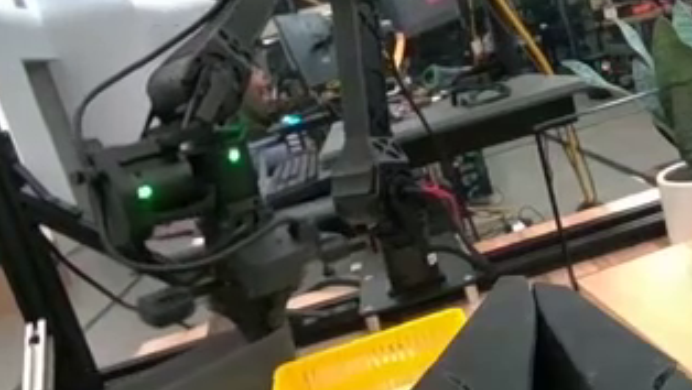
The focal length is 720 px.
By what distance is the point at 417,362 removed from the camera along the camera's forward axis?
1.693 feet

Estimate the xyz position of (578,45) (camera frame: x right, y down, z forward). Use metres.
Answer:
(1.388, -0.896, 4.100)

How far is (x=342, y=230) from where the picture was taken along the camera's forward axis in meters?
0.754

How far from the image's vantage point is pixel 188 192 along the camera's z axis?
0.592 m

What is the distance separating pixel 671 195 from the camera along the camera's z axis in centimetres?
67.9

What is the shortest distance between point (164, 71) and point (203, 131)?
0.062 metres

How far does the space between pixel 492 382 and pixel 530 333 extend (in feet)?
0.045

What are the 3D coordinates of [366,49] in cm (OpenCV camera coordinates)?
(2.4, -15.3, 75.8)

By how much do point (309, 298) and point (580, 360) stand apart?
81.9 centimetres

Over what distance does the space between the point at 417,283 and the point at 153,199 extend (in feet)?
0.996

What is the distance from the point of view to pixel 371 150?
2.399 ft

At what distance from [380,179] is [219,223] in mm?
189

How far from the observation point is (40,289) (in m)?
0.773

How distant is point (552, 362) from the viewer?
81 mm

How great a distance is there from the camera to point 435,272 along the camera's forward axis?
0.769 meters

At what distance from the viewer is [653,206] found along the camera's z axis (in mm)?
787

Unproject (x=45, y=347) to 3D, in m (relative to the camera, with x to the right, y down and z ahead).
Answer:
(-0.290, 0.150, 0.768)
